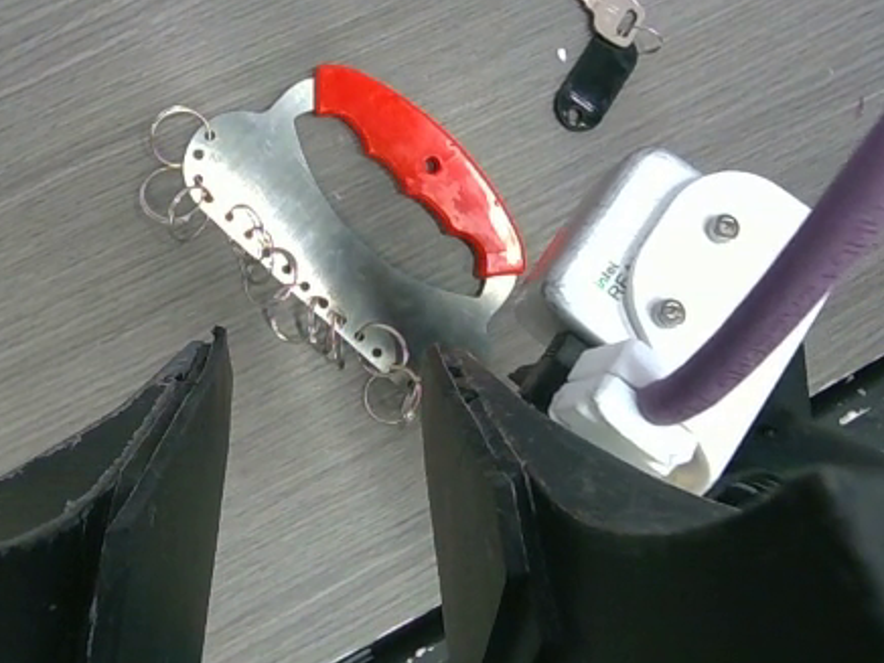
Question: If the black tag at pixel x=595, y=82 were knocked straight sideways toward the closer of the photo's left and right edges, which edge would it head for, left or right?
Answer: right

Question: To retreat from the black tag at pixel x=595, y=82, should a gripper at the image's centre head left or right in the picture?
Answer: left

